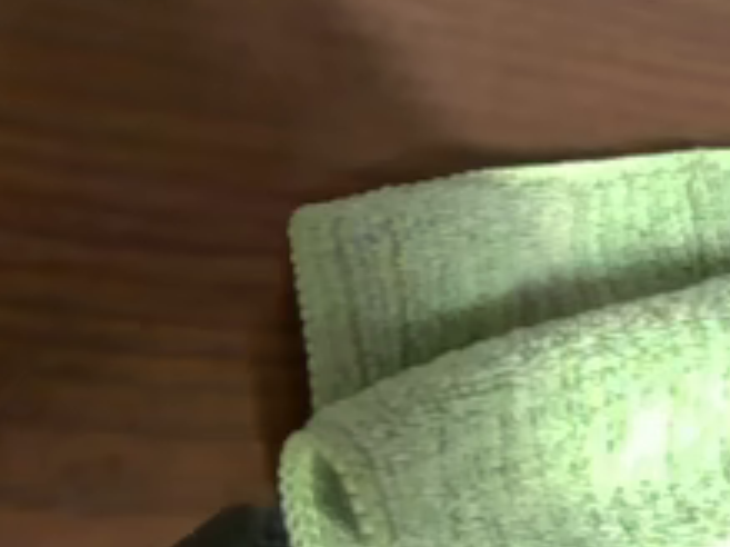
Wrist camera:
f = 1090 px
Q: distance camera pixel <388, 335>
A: 8 in
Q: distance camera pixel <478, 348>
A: 7 in
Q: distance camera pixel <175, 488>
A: 7 in
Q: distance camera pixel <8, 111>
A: 7 in
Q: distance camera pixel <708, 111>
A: 10 in
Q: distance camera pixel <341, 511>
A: 7 in
